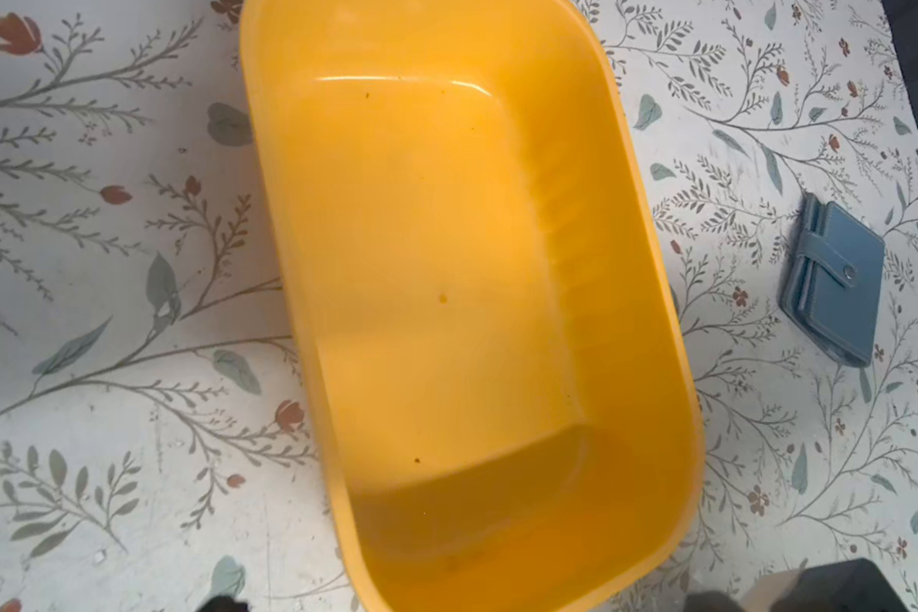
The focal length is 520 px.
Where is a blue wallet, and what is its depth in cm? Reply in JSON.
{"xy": [829, 295], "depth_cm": 37.9}
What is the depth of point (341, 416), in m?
0.22
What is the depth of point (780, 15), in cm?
44.3
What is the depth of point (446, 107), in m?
0.27
